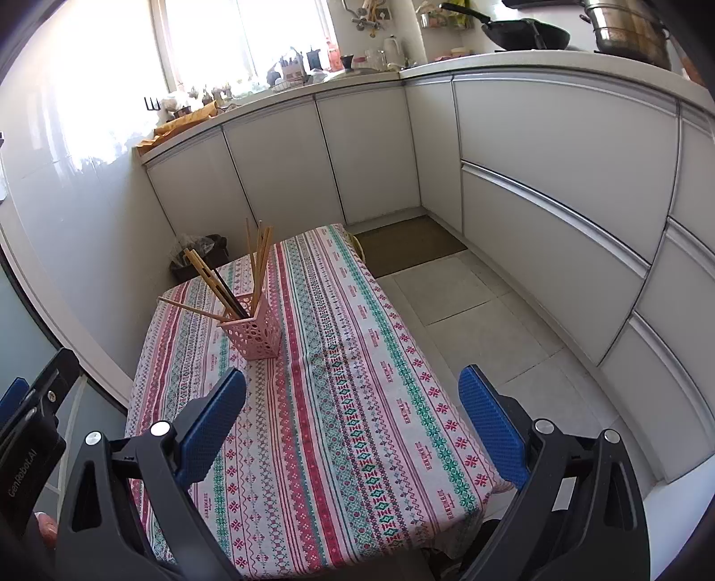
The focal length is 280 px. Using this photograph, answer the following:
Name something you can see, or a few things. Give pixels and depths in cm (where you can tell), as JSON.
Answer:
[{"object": "wok", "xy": [523, 33]}, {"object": "holder", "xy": [252, 327], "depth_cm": 41.8}]

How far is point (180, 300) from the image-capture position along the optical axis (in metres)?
0.674

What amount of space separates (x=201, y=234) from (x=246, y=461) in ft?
3.649

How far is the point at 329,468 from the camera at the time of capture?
29.9cm

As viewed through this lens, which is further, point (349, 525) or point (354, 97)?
point (354, 97)

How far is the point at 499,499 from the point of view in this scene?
1.378ft

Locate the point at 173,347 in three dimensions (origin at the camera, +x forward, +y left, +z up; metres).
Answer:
(0.536, 0.417, -0.121)

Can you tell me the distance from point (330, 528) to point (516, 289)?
0.890 m

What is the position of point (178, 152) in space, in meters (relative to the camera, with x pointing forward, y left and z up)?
(0.880, 0.736, 0.602)

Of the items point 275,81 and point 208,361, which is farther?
point 275,81

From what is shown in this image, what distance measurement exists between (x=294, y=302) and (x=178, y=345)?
0.983 ft

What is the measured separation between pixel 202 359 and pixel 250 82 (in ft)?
5.320

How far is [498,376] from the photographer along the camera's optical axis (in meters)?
0.657

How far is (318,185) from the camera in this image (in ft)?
3.775

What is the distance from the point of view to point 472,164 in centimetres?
78.6

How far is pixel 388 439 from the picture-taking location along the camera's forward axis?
0.315 meters

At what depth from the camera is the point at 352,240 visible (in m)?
0.903

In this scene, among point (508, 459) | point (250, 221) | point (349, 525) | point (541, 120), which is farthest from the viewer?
point (250, 221)
